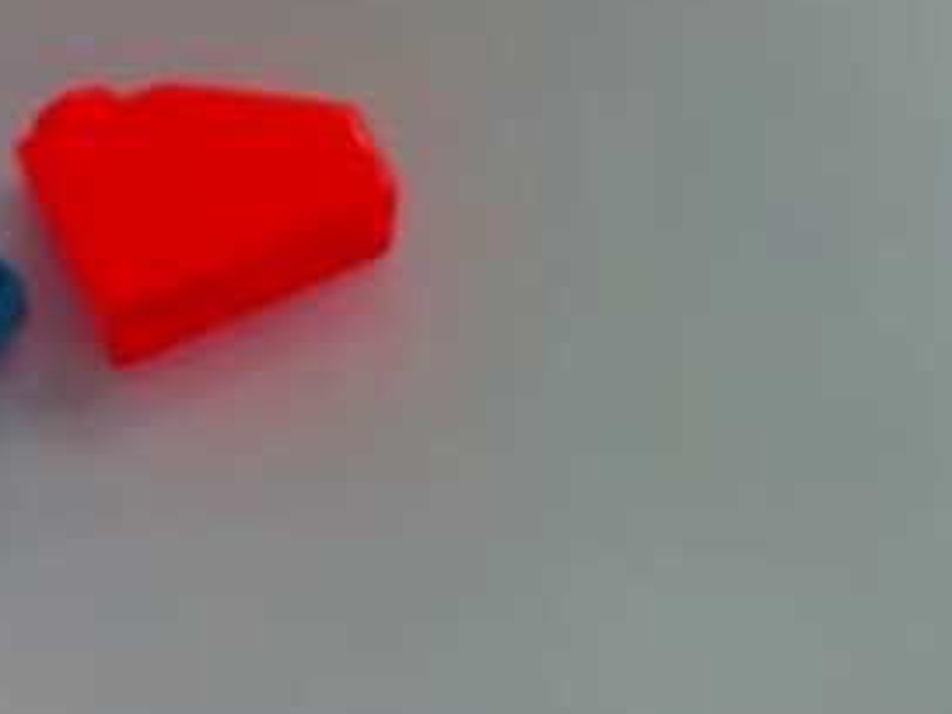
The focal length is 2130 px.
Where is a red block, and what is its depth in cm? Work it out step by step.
Location: (201, 204)
Edge pixels: (59, 246), (357, 115)
Size in pixels = √((357 − 59)² + (246 − 115)²) = 326 px
Real size ≈ 3.2 cm
Depth = focal length × real size / size in pixels = 2130 × 3.2 / 326 = 20.9 cm
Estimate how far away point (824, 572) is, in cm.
22.5
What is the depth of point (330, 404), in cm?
22.0
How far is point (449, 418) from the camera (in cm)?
22.2
